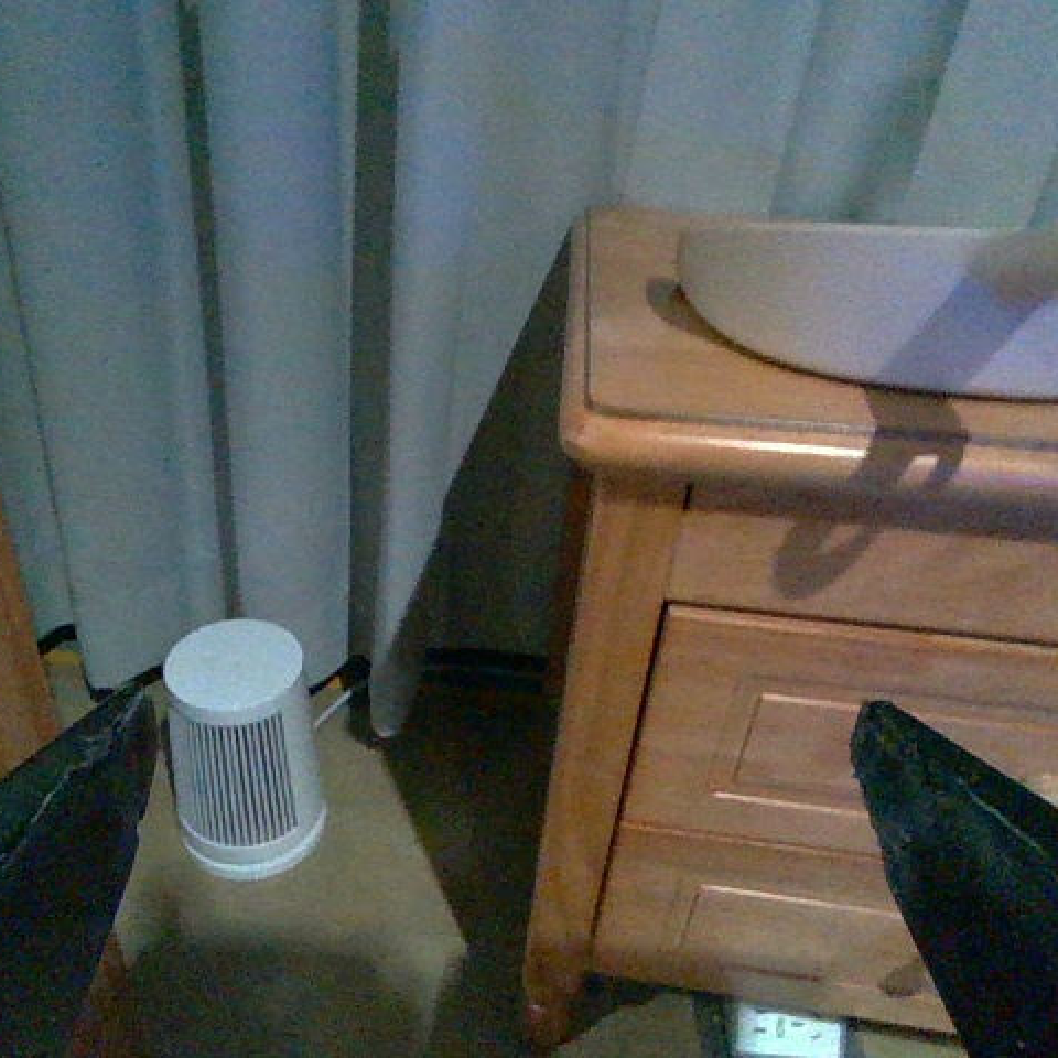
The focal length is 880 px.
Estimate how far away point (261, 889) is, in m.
0.756
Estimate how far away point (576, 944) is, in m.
0.548
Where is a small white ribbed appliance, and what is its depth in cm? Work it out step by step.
Location: (243, 748)
Edge pixels: (171, 760), (312, 738)
Apparent size = sqrt((312 - 171)^2 + (760 - 738)^2) = 143 px
Real size: about 12.3 cm
Depth = focal length * real size / apparent size = 880 * 12.3 / 143 = 75.7 cm
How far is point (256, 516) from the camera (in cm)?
76.5
